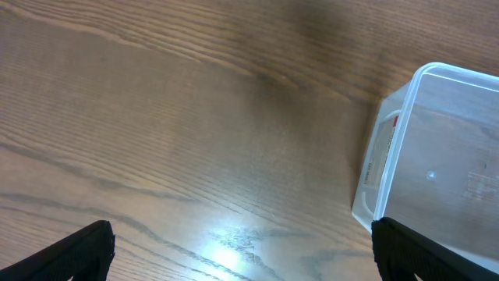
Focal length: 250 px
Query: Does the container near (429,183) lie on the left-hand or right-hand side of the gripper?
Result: right
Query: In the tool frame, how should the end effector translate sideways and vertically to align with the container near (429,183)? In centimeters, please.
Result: 22.8 centimeters to the right / 11.8 centimeters down
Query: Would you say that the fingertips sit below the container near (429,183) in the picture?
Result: yes
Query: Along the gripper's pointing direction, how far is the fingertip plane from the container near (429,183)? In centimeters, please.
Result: 19.6 centimeters
